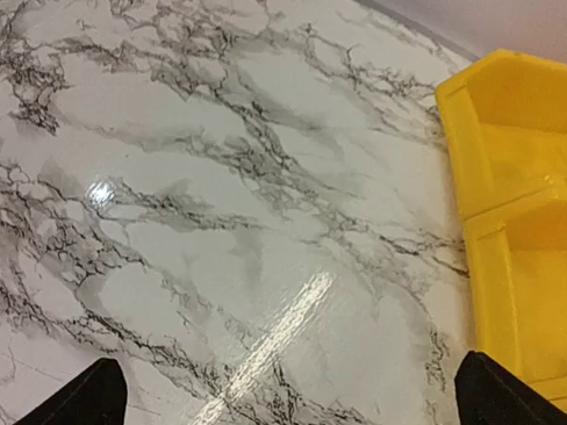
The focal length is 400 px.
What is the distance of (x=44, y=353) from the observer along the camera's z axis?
227 mm

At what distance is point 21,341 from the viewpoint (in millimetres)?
229

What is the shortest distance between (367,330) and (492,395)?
6.58 inches

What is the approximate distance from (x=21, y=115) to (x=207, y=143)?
0.192m

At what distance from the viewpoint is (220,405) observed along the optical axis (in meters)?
0.221

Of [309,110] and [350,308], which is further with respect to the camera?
[309,110]

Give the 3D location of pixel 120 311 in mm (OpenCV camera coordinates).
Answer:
(-107, 66, 244)

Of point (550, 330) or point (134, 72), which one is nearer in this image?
point (550, 330)

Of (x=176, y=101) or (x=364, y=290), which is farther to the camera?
(x=176, y=101)

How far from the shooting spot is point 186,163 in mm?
295

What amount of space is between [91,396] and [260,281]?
179 mm

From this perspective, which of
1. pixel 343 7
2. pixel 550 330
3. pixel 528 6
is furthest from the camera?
pixel 343 7

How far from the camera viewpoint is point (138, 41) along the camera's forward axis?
35.8 centimetres

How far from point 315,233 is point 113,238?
0.142m

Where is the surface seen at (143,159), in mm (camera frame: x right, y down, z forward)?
(-108, -40, 296)

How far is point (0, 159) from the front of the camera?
29.3 centimetres

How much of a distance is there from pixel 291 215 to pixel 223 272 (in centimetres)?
6.1

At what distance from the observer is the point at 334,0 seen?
393mm

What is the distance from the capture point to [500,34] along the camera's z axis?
34.3 cm

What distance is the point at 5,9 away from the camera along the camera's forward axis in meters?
0.397

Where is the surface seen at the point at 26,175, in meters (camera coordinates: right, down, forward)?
(-0.214, -0.027, 0.286)

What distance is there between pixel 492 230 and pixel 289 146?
0.523 ft

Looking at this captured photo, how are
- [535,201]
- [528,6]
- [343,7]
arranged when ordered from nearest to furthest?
[535,201] < [528,6] < [343,7]
